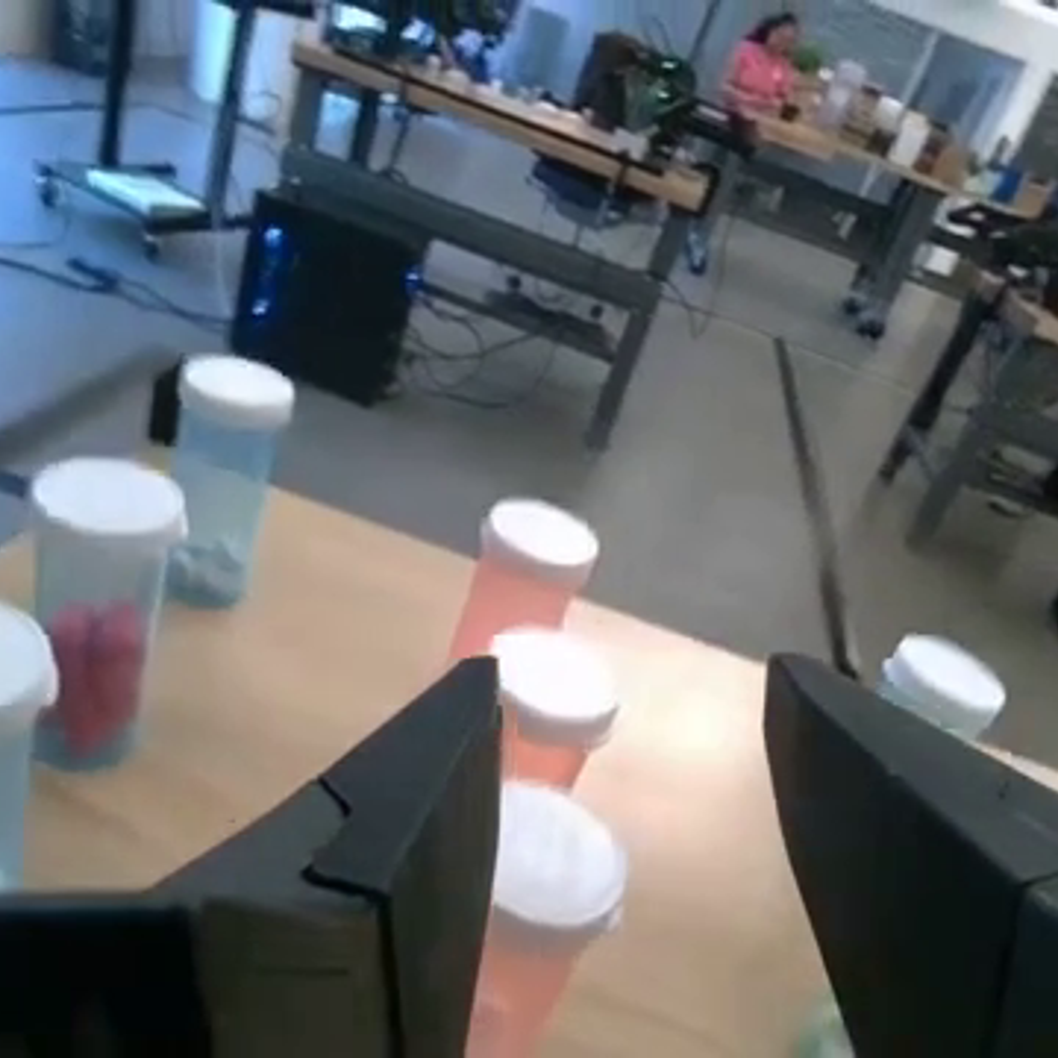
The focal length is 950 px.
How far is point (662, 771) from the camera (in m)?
0.262
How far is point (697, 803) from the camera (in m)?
0.256
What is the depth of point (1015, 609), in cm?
310.8
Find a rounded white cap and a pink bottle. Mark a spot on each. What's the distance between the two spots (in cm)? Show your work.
Rounded white cap: pixel (236, 392), depth: about 23.0 cm
Pink bottle: pixel (536, 556), depth: about 21.0 cm
Difference in the image plane: about 8.3 cm
Depth difference = 23.0 - 21.0 = 2.0 cm
Straight-line distance = sqrt(difference in the image plane^2 + depth difference^2) = sqrt(8.3^2 + 2.0^2) = 8.5 cm
